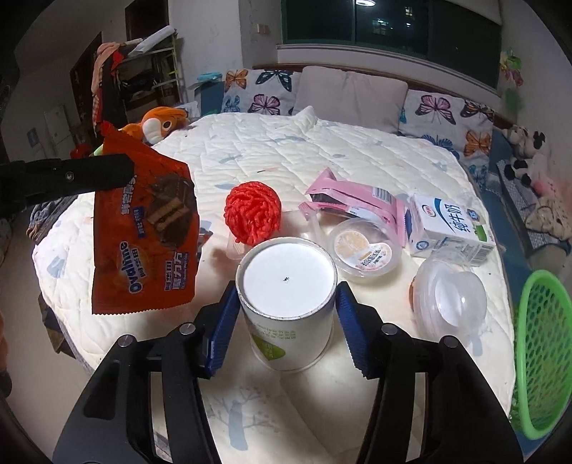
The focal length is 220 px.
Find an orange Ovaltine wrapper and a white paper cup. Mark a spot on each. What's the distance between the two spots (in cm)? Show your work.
Orange Ovaltine wrapper: at (142, 228), depth ~ 11.2 cm
White paper cup: at (286, 285), depth ~ 11.0 cm
Offset in the image plane ~ 9.2 cm
Depth offset = 11.2 - 11.0 = 0.2 cm
Straight-line distance = sqrt(offset in the image plane**2 + depth offset**2) = sqrt(9.2**2 + 0.2**2) = 9.2 cm
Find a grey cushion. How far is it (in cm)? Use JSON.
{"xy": [350, 93], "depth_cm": 93.4}
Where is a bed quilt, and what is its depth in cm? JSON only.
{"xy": [357, 150], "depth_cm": 40.5}
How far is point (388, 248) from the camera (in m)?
0.195
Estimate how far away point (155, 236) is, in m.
0.121
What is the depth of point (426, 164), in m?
0.371
